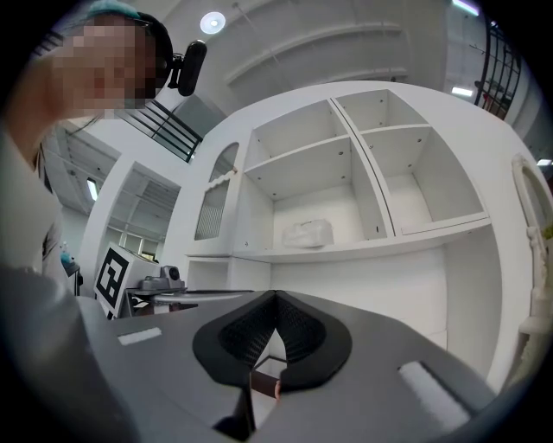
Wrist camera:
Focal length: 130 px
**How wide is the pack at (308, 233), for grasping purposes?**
roughly 5cm

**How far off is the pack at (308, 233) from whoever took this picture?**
Roughly 27cm.

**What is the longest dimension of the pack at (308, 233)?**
Estimated 11cm.

